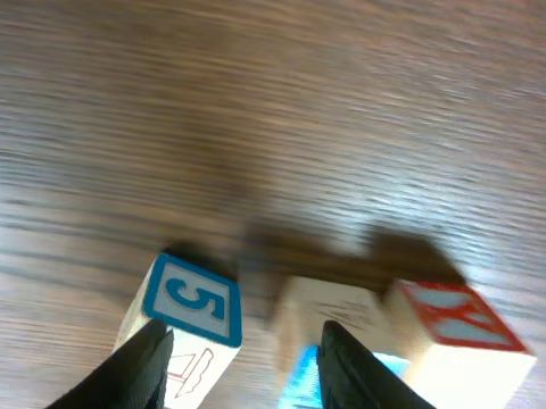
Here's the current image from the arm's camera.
Prompt: Give me the depth of the spot at (x=314, y=352). [centimetres] No need to be exact.
Response: 10

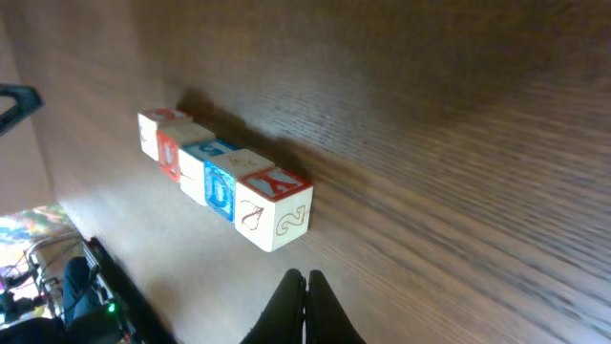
Prompt: Give me the depth of the spot at (x=150, y=88). [centimetres] No need to be exact.
Response: 27

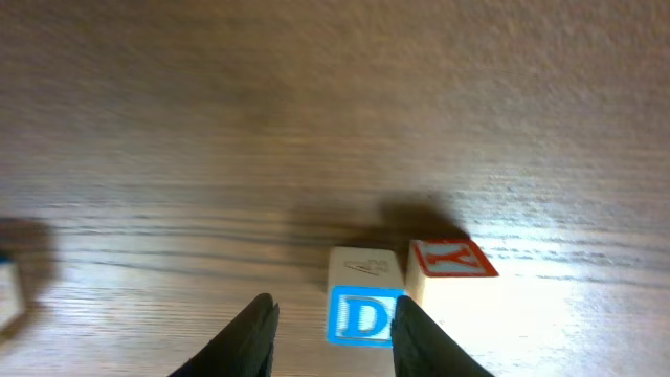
Prompt: Give me the depth of the spot at (x=248, y=62). [centimetres] No need to be exact.
Response: 13

